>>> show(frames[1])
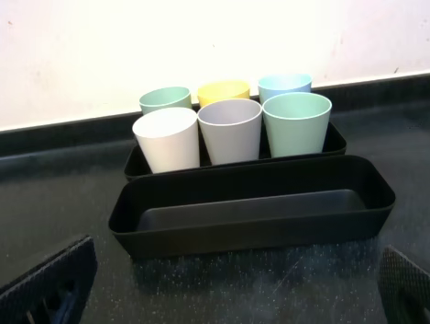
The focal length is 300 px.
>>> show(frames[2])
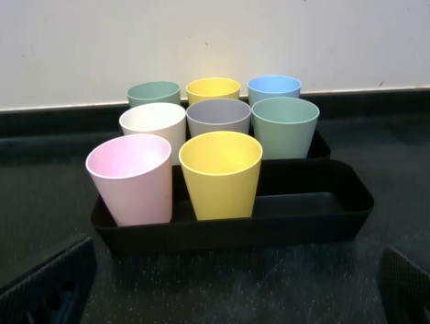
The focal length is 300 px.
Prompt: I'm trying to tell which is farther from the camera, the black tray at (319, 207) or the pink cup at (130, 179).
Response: the black tray

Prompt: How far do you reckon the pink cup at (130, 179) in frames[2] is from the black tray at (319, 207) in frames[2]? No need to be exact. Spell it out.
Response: two hundred six millimetres

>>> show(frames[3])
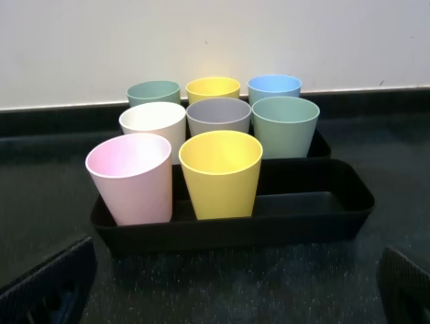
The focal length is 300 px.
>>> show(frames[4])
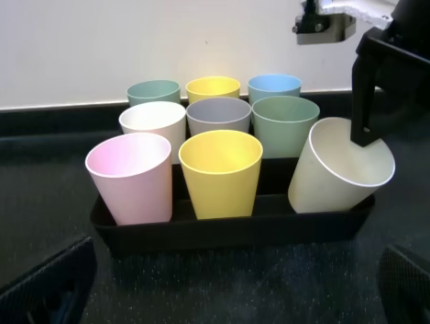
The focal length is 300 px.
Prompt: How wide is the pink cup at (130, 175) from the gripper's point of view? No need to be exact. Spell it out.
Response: sixty-seven millimetres

